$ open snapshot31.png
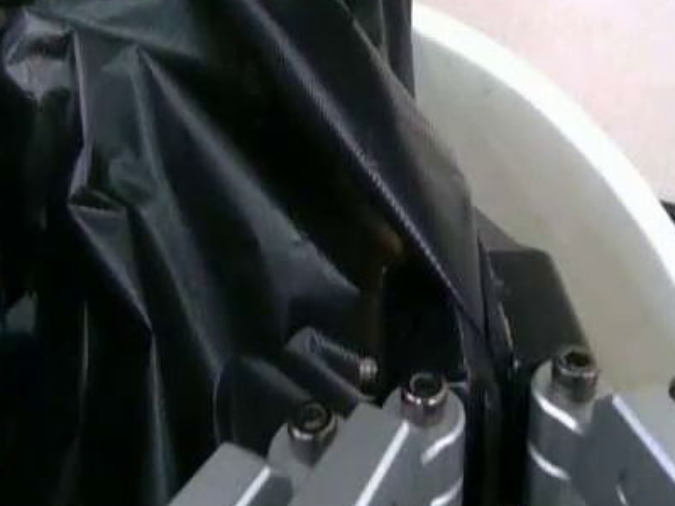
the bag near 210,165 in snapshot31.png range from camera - 13.5 cm.
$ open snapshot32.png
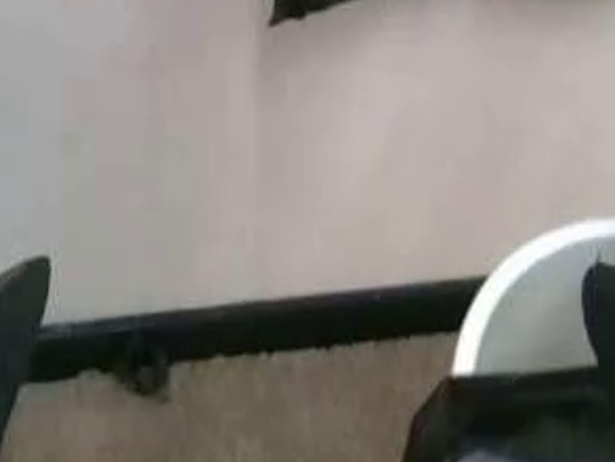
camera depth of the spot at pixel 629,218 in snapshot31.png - 17.6 cm.
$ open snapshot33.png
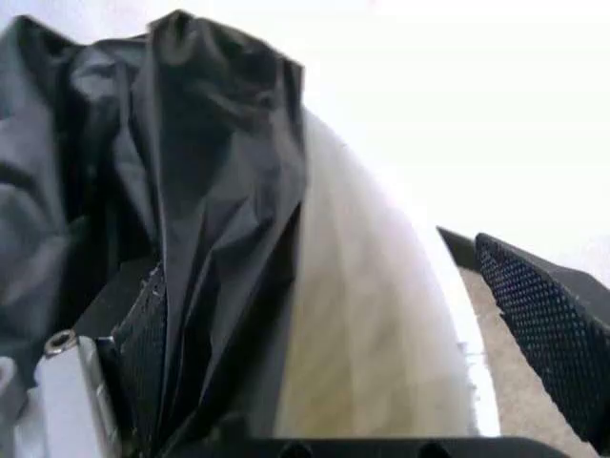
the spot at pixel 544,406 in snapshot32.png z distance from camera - 29.8 cm.
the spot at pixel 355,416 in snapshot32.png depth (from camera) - 63.7 cm.
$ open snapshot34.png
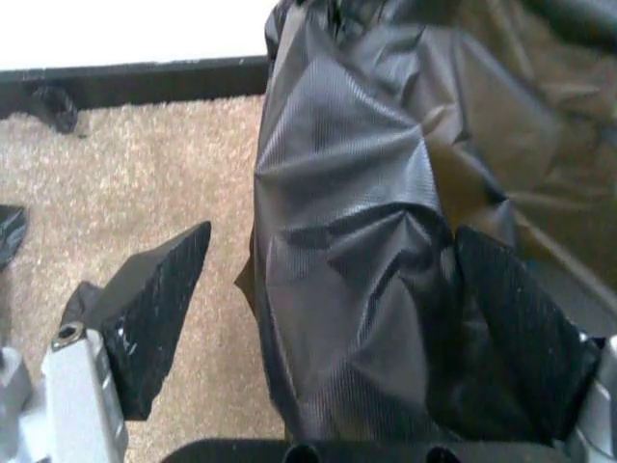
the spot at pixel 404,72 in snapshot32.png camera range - 53.3 cm.
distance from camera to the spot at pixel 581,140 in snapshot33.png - 38.9 cm.
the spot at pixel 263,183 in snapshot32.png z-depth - 56.2 cm.
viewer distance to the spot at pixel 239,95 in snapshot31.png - 13.8 cm.
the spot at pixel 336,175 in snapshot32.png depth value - 57.4 cm.
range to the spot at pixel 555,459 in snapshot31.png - 9.1 cm.
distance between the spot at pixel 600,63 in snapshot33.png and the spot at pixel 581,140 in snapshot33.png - 8.1 cm.
